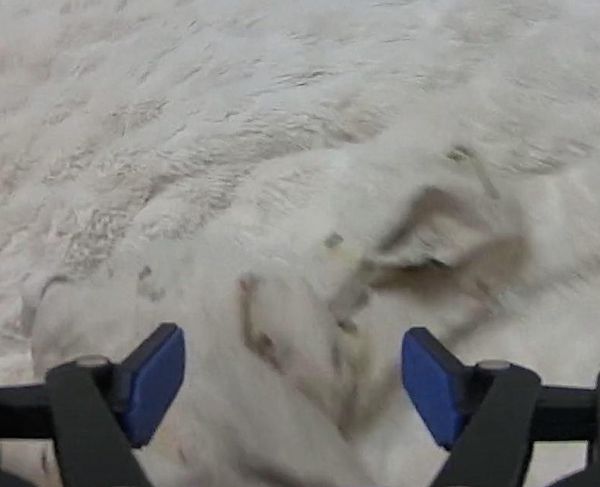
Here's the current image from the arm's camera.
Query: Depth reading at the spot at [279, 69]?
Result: 42.7 cm
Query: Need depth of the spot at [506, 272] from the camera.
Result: 27.2 cm
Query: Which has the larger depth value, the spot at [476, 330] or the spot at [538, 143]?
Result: The spot at [538, 143]
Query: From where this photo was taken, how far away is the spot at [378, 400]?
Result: 24.2 cm
